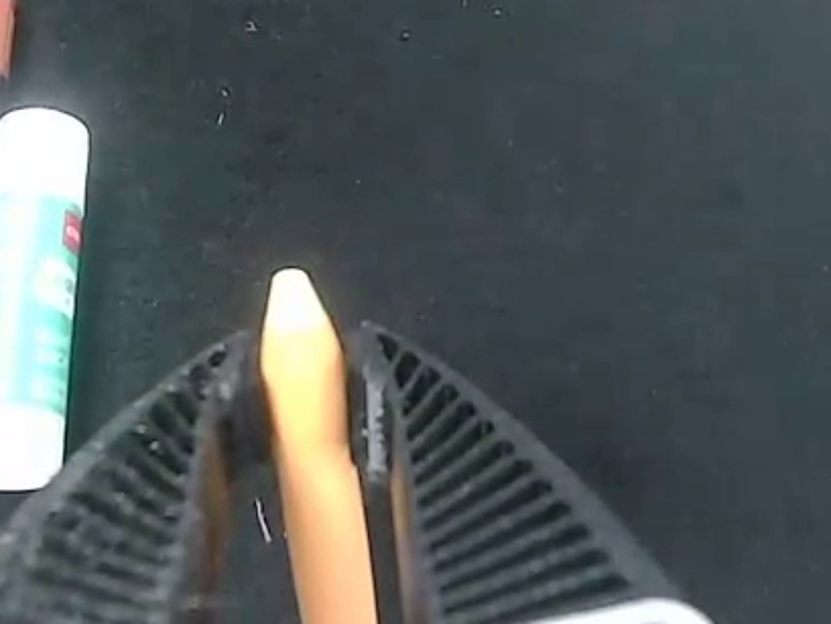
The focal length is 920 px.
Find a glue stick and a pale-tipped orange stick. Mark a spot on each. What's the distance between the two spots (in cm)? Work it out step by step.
Glue stick: at (15, 389), depth ≈ 17.7 cm
Pale-tipped orange stick: at (305, 375), depth ≈ 13.1 cm
Gap in the image plane ≈ 5.9 cm
Depth gap = 17.7 - 13.1 = 4.6 cm
Straight-line distance = √(gap in the image plane² + depth gap²) = √(5.9² + 4.6²) = 7.5 cm
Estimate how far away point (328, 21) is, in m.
0.266
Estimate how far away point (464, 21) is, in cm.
28.3
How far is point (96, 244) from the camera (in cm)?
21.5
